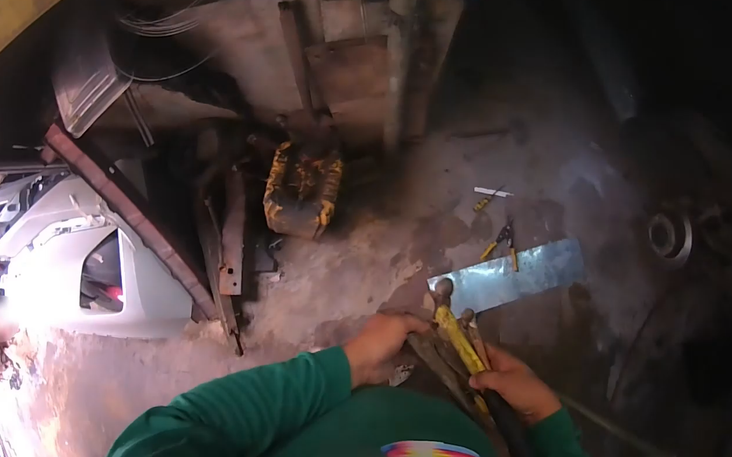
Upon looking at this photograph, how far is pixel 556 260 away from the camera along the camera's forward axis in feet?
4.723

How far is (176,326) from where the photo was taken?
1.260m

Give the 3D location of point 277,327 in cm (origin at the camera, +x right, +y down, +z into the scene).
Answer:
(-37.0, 40.7, 142.2)

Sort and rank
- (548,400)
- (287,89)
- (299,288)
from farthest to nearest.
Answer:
(299,288), (287,89), (548,400)

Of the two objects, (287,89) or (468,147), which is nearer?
(287,89)

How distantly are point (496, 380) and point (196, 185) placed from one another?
129.5 centimetres

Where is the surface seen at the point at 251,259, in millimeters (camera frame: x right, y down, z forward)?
(-470, 121, 1417)

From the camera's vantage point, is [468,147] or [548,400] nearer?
[548,400]

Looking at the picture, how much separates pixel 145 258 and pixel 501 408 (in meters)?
1.159

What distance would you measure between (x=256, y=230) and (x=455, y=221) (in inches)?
32.58

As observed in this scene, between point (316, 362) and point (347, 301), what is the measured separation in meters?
1.035

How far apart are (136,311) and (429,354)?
1063 mm

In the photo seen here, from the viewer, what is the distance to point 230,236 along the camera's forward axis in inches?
49.61

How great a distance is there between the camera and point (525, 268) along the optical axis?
4.794 ft

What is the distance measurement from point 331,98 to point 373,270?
2.273ft

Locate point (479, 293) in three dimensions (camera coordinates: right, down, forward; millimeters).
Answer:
(476, 264, 1435)

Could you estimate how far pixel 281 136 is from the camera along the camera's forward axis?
4.654 ft

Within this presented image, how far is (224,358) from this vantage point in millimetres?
1365

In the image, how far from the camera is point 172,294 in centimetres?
116.7

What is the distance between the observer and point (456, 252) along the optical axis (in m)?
1.465

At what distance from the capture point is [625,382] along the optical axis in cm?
132.2

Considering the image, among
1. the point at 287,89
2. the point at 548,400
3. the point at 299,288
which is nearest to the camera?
the point at 548,400

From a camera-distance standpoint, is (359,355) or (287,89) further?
(287,89)
